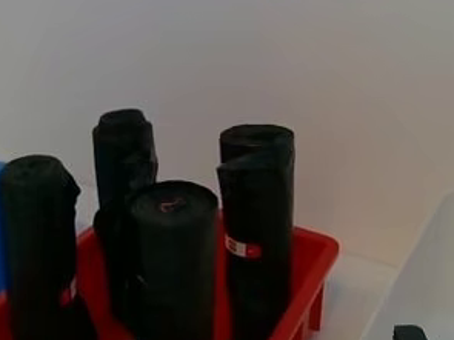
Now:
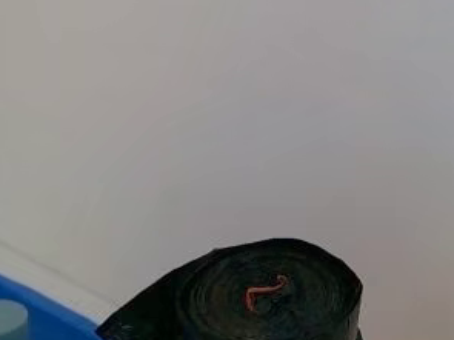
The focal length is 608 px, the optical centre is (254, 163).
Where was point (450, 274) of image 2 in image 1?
[315, 78]
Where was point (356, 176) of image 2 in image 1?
[233, 10]
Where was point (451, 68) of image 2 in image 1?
out of view
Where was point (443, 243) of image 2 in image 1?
[308, 54]
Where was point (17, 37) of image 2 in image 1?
out of view
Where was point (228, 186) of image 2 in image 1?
[126, 40]
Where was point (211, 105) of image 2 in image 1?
out of view
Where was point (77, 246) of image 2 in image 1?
out of view
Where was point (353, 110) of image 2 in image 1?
out of view
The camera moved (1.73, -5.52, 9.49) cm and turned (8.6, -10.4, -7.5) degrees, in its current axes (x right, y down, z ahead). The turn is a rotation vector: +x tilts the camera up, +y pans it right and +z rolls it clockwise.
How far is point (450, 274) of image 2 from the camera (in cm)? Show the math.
In image 1: (315, 78)
Lens distortion: small
With the camera's turn undone = (315, 78) rotated by (-8.6, 10.4, 7.5) degrees = (434, 185)
Parallax in y = 185 - 274 = -89 px
Pixels from centre = 185 - 163 = 22 px
Depth = (focal length * move down - pixels from centre * move ahead) / parallax = (608 * (-5.52) - 22 * 9.49) / (-89) = (-3356.16 - 208.78) / (-89) = -3564.94 / (-89) = 40.1 cm
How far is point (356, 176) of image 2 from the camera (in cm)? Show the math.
In image 1: (233, 10)
Lens distortion: small
With the camera's turn undone = (233, 10) rotated by (-8.6, 10.4, 7.5) degrees = (357, 109)
Parallax in y = 109 - 176 = -67 px
Pixels from centre = 109 - 163 = -54 px
Depth = (focal length * move down - pixels from centre * move ahead) / parallax = (608 * (-5.52) - (-54) * 9.49) / (-67) = (-3356.16 - (-512.46)) / (-67) = -2843.7 / (-67) = 42.4 cm
